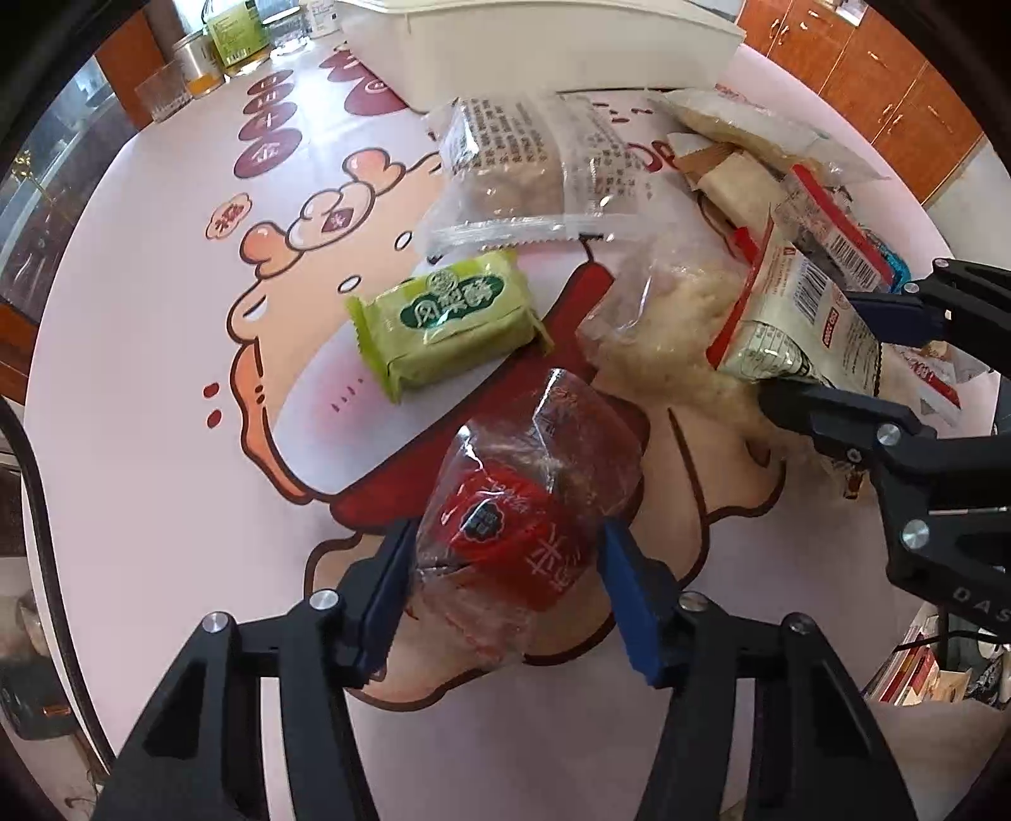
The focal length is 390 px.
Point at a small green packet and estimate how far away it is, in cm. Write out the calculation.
Position in the image: (465, 314)
Edge pixels: (361, 354), (530, 296)
Size in the image = √((530 - 361)² + (354 - 296)²) = 179 px
True size ≈ 6.2 cm
Distance = focal length × true size / size in the image = 390 × 6.2 / 179 = 13.5 cm
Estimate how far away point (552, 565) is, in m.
0.096
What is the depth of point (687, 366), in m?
0.118
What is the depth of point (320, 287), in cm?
14.9
